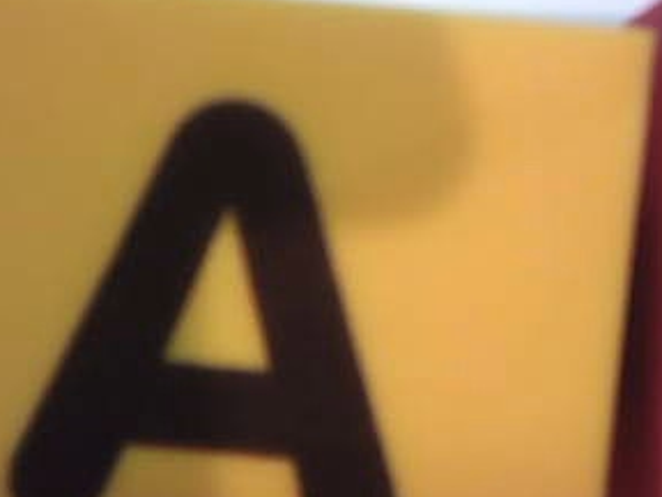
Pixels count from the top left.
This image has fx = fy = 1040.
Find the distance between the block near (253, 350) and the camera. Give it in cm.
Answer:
I'd say 7.1 centimetres.
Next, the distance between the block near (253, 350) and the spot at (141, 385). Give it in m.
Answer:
~0.008 metres
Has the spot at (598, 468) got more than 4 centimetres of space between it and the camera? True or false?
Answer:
True.
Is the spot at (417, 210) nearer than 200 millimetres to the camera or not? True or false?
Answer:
True.
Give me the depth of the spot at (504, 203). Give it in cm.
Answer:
Estimated at 7.0 centimetres.
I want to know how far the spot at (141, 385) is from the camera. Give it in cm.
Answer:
The spot at (141, 385) sits about 7.1 centimetres away.
